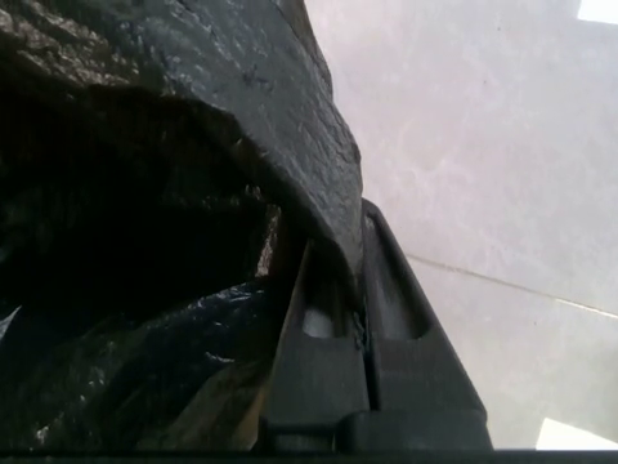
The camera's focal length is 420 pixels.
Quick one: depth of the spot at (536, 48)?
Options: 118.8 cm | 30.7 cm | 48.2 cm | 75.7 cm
30.7 cm
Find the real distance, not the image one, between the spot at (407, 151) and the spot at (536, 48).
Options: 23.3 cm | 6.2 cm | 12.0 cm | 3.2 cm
12.0 cm
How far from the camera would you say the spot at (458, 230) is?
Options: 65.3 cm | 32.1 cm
32.1 cm
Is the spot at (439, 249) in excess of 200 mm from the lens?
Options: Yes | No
Yes
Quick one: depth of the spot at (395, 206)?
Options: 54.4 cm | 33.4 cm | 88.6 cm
33.4 cm
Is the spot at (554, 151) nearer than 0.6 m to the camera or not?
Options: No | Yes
Yes
